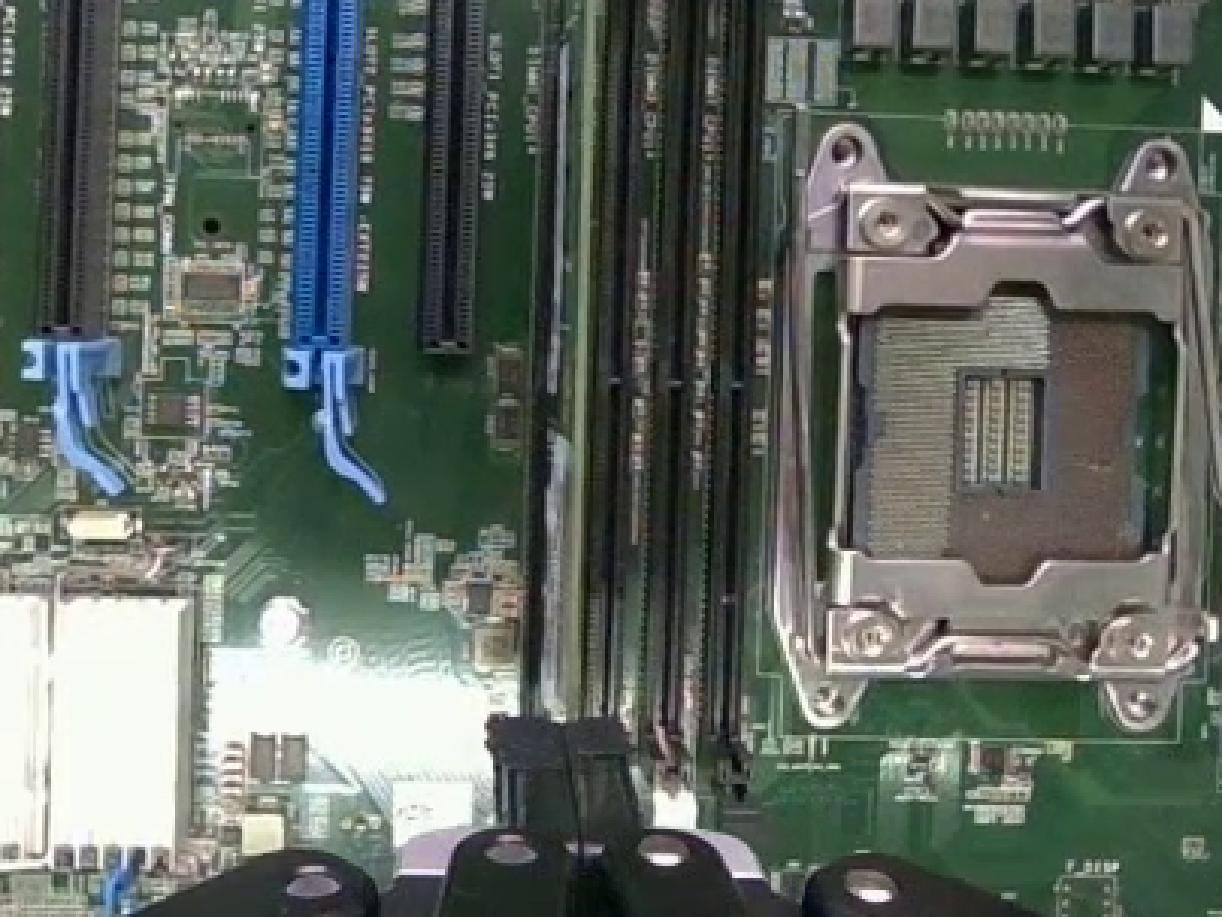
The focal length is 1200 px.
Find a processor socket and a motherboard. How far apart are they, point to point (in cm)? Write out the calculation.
Processor socket: at (999, 394), depth ≈ 20.5 cm
Motherboard: at (421, 158), depth ≈ 20.3 cm
Offset in the image plane ≈ 10.7 cm
Depth offset = 20.5 − 20.3 = 0.2 cm
Straight-line distance = √(offset in the image plane² + depth offset²) = √(10.7² + 0.2²) = 10.7 cm
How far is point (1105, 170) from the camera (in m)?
0.208
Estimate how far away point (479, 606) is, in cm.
20.3
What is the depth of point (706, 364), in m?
0.203
